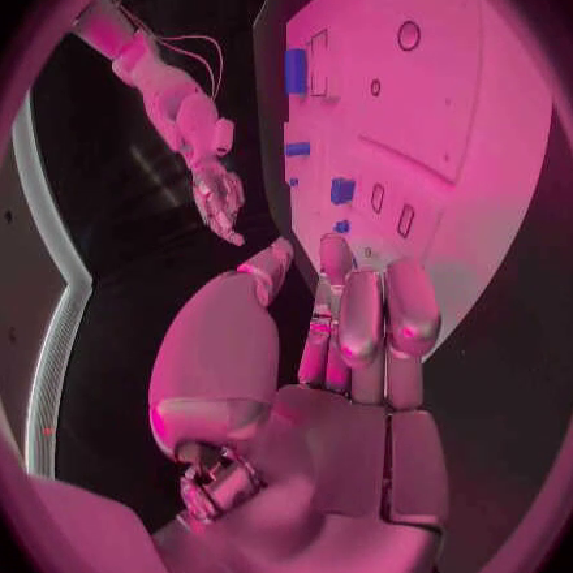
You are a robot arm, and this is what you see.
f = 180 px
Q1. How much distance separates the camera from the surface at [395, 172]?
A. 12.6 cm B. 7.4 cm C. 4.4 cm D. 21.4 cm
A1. A

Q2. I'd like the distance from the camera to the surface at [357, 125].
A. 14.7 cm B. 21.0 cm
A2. A

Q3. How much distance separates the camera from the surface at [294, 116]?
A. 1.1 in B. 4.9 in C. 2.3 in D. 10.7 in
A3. D

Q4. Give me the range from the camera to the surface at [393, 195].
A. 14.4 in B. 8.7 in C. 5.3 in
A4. C

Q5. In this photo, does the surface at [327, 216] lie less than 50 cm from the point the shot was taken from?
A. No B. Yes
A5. B

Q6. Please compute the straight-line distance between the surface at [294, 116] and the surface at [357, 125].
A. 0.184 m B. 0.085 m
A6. A

